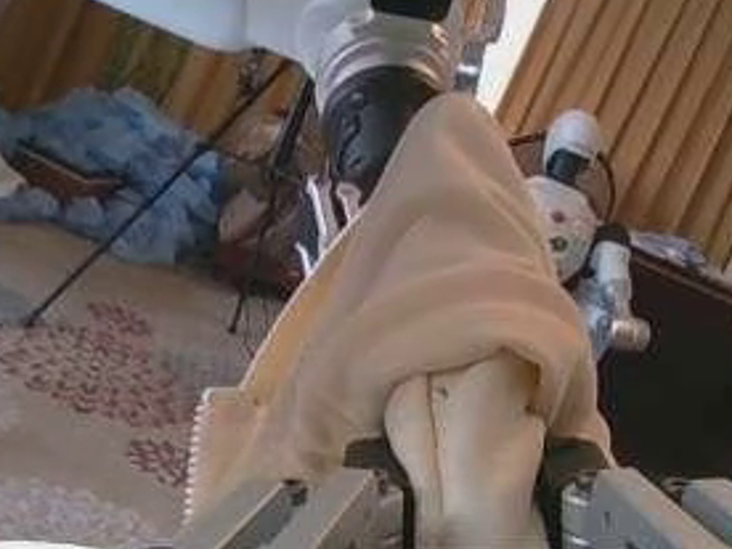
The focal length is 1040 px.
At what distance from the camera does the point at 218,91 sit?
4.54 m

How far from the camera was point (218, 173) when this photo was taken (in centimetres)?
407.9

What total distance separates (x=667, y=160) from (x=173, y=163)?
2.77 meters

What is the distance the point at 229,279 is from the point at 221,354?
0.86 m

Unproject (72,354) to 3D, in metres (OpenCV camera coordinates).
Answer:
(-0.746, 0.201, 2.704)

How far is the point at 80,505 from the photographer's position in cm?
201.5

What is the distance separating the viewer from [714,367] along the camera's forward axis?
3415 millimetres

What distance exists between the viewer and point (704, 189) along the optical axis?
5.54m

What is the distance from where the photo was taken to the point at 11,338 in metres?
2.64

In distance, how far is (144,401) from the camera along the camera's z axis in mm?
2604

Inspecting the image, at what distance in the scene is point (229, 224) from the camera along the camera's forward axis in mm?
4022

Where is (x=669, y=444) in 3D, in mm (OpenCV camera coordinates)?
(1029, 573, 3498)

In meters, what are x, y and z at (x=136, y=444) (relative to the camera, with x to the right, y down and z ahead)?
(-0.507, 0.375, 2.355)

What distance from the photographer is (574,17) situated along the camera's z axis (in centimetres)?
517.2
